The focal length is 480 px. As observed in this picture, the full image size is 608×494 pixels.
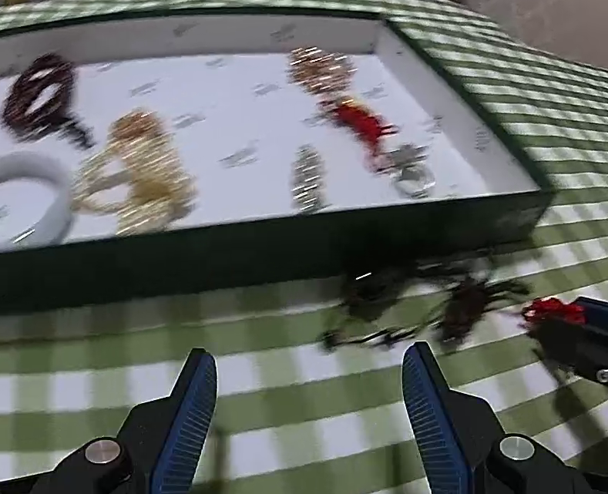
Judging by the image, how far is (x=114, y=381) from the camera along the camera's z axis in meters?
0.15

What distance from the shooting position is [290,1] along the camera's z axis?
473mm

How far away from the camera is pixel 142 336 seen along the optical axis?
161 millimetres

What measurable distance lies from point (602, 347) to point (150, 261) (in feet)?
0.54

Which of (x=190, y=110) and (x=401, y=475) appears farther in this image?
(x=190, y=110)

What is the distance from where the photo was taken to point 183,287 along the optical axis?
17.3 cm

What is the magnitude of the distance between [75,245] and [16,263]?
0.02m

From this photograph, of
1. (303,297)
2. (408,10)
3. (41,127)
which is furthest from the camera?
(408,10)

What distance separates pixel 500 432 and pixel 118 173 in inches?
7.76

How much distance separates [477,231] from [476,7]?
5.660 ft

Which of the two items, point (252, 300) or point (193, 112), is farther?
point (193, 112)

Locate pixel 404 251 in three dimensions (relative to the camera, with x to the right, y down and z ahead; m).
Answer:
(0.042, 0.002, 0.196)

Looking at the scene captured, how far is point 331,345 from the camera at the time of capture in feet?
0.56

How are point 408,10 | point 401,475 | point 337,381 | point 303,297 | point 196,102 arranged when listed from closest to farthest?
point 401,475
point 337,381
point 303,297
point 196,102
point 408,10

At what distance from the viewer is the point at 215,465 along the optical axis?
5.28 inches

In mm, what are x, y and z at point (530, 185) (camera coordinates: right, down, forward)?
(115, -31, 219)

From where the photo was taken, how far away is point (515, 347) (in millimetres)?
181

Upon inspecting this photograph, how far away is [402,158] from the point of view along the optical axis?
24.1 centimetres

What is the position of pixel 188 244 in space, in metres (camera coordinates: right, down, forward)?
(-0.038, -0.001, 0.153)

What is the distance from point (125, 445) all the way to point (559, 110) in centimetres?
41.2

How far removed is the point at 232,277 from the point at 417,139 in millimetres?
156

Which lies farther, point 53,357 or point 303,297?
point 303,297

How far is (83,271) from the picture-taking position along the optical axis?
0.15 m
